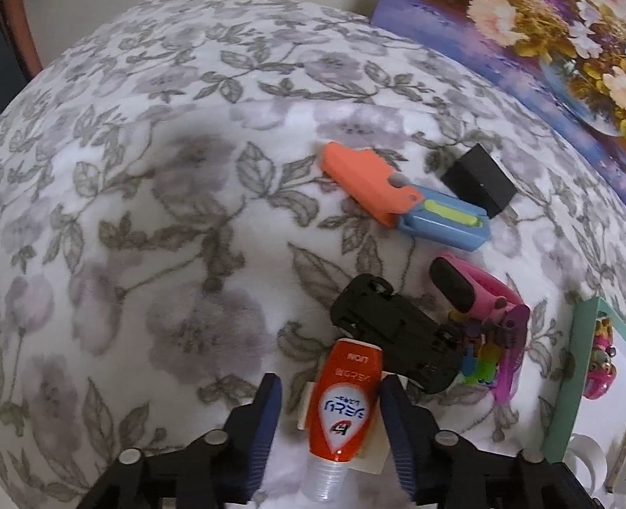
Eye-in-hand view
**how far behind point (175, 98), depth-wise, is point (488, 86) (m)?**
Point (488, 86) sits deeper in the scene than point (175, 98), by 0.076 m.

**how far is point (76, 297) from point (304, 197) in real life
I need it in m.**
Measured in 3D, the distance from point (304, 197) to point (76, 297) is 0.169 m.

**I want the depth gap: how far behind point (364, 408) is point (461, 151) (m)?**
The additional distance from the camera to point (461, 151), beyond point (364, 408), is 0.127 m.

**From the camera, how far is point (304, 197) (m)?**
Measured from the camera, point (304, 197) is 0.194 m away.

**Point (425, 184) is less than 0.4 m from camera, true? Answer yes or no.**
Yes.

**Guess how far point (76, 297) is from the lens. I need it in m.**
In this image, the depth of point (76, 297) is roughly 0.151 m.

